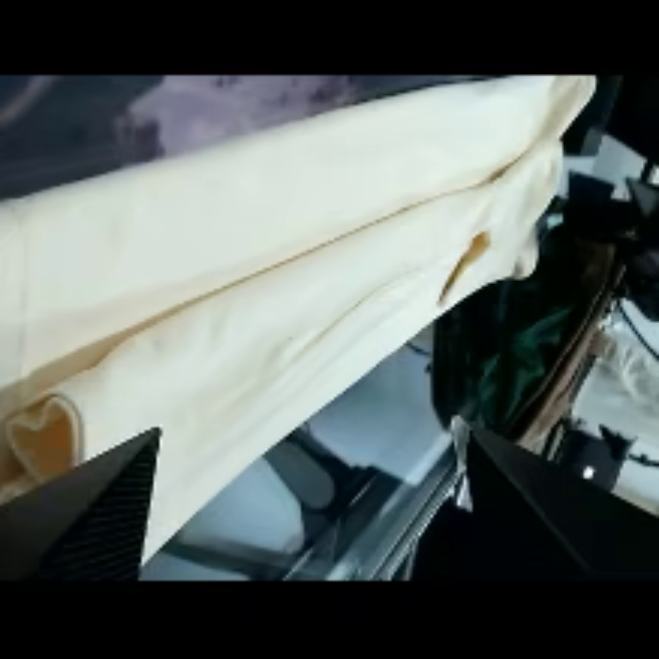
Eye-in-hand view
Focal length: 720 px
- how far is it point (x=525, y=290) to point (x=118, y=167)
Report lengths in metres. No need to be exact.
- 0.69 metres
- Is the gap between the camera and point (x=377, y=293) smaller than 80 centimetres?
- yes
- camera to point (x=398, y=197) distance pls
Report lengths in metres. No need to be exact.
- 0.44 metres
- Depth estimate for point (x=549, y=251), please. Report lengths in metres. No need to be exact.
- 0.86 metres
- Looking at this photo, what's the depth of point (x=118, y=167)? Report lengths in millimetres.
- 234 millimetres
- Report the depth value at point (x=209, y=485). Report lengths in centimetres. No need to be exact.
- 36 centimetres
